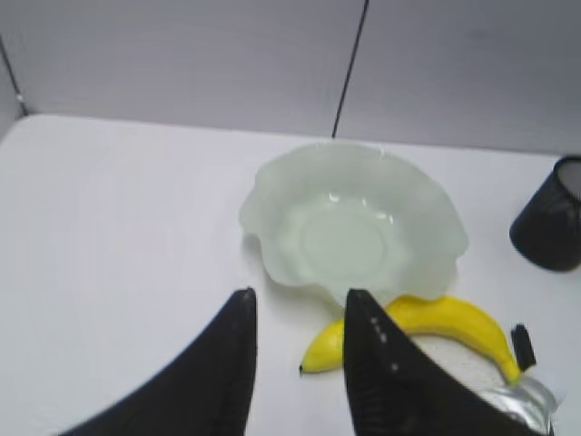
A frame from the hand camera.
Q: Could you tell me the side and height adjustment to line the gripper up with the bottle (millimetres)?
A: Right: 190 millimetres, down: 193 millimetres
Q: What's the remaining forward stroke to the banana (millimetres)?
A: About 217 millimetres
Q: How far forward, along the gripper's axis, is the bottle from the tips of the jaws (millimetres)?
A: About 177 millimetres
Q: How far should the hand move laterally to line up with the banana (millimetres)?
A: Right: 129 millimetres
